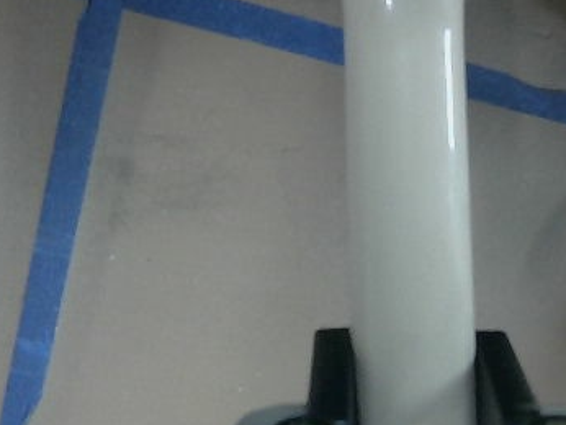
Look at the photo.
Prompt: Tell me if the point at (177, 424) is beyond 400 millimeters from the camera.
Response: No

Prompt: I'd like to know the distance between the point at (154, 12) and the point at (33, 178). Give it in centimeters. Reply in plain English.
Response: The segment joining the point at (154, 12) and the point at (33, 178) has a length of 5.5 centimeters.

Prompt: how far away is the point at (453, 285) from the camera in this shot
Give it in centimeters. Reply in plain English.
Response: The distance between the lens and the point at (453, 285) is 13.2 centimeters.

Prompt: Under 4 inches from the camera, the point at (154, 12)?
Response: No

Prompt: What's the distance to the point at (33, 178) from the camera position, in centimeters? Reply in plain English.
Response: The point at (33, 178) is at a depth of 21.0 centimeters.

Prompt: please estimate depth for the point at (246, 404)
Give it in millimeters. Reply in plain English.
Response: The camera is separated from the point at (246, 404) by 242 millimeters.

